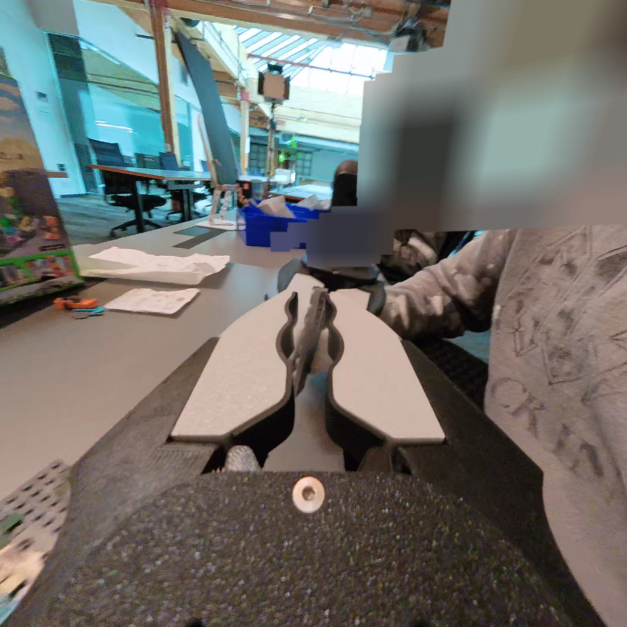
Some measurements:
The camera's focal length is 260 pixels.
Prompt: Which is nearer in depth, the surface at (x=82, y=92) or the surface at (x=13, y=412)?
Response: the surface at (x=13, y=412)

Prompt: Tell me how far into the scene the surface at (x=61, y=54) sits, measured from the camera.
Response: around 4263 millimetres

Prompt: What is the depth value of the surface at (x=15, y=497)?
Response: around 164 millimetres

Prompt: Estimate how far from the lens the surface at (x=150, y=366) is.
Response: around 288 millimetres

